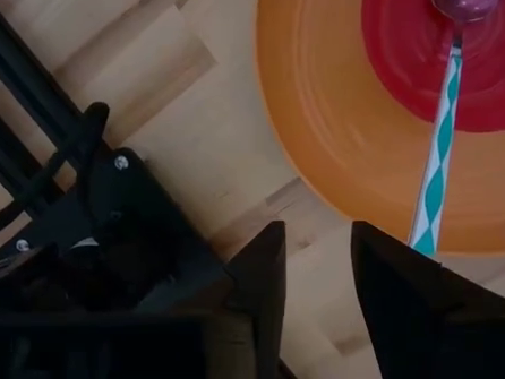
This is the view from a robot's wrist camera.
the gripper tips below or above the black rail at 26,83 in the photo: Below
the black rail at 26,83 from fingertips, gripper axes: Left 18.8 cm, up 3.2 cm and forward 15.7 cm
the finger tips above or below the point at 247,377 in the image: Above
